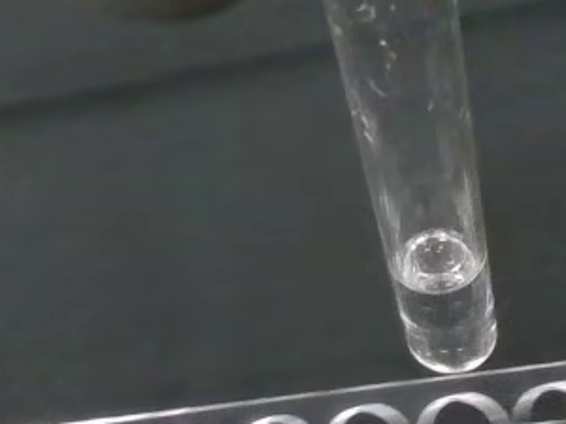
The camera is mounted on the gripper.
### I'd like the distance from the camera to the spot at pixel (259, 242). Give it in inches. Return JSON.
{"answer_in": 16.8}

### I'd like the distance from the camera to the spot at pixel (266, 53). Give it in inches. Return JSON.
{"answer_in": 18.9}

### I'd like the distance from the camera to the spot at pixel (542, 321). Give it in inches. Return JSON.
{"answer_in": 15.3}

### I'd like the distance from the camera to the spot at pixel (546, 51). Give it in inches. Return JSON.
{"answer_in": 17.9}

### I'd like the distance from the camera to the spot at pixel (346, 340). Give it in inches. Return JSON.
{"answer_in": 15.6}

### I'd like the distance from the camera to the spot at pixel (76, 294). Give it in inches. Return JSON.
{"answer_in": 16.7}

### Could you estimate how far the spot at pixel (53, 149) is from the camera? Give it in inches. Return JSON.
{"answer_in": 18.4}

